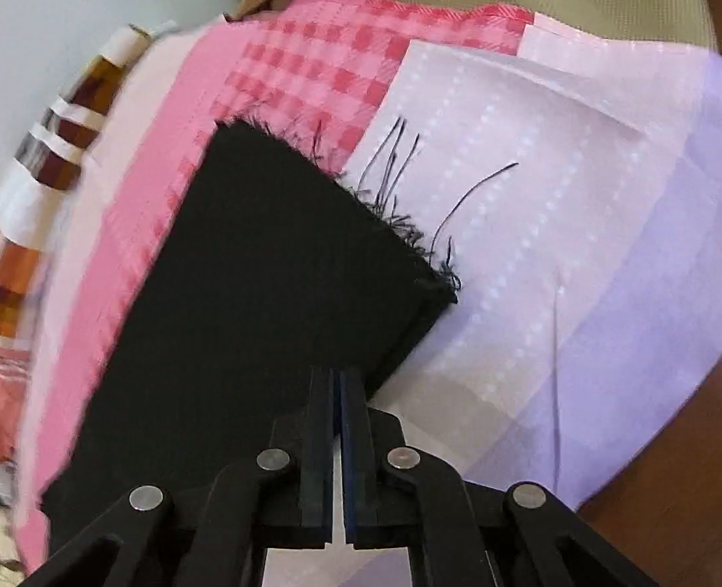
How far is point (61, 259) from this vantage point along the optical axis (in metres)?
0.49

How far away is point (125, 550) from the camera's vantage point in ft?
0.16

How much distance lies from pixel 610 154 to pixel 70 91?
663 mm

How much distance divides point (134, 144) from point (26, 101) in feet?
1.23

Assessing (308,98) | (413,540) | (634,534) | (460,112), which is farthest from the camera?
(308,98)

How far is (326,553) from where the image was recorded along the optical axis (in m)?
0.15

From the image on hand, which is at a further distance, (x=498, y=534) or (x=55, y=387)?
(x=55, y=387)

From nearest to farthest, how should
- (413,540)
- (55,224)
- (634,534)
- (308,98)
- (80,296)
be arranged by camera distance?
(413,540) → (634,534) → (308,98) → (80,296) → (55,224)

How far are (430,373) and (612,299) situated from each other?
0.07 m

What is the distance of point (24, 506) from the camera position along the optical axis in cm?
55.3

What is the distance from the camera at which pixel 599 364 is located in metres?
0.12

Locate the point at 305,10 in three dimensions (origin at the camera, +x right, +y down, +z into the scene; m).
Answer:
(-0.050, -0.278, 0.328)

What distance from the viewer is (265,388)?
18.0 centimetres

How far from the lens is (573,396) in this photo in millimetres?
123

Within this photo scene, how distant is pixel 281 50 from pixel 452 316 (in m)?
0.21

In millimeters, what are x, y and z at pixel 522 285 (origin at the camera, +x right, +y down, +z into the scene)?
(58, -2, 137)

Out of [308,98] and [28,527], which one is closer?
[308,98]

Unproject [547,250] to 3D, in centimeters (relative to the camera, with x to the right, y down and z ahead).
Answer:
(6.6, -1.4, 13.3)

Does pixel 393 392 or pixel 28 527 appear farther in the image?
pixel 28 527

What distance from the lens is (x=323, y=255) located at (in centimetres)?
17.4

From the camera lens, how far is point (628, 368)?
114 millimetres

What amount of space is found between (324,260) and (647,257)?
0.420ft

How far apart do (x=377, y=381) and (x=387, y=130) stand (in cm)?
10.8
